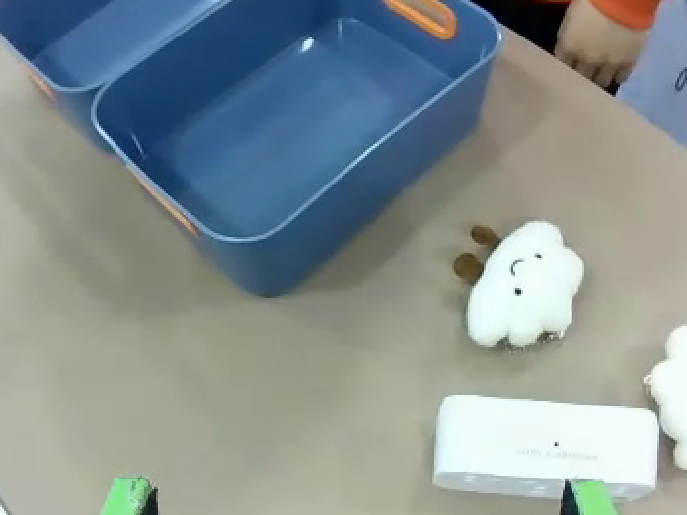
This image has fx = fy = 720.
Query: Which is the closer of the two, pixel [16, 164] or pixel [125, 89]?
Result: pixel [125, 89]
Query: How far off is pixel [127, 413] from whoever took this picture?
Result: ~19.3 in
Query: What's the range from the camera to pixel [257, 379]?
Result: ~19.6 in
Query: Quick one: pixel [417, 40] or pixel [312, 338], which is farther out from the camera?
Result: pixel [417, 40]
